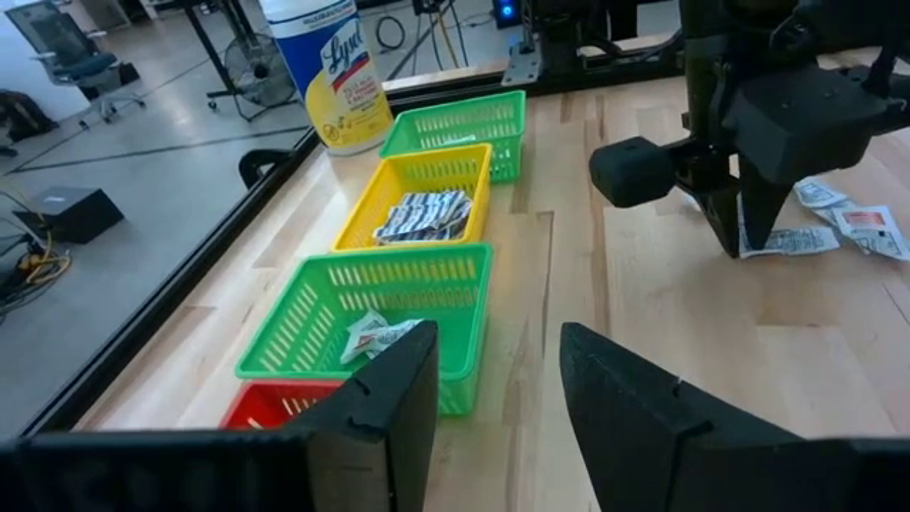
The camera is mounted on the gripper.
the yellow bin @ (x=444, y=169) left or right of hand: left
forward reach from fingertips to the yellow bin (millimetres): 371
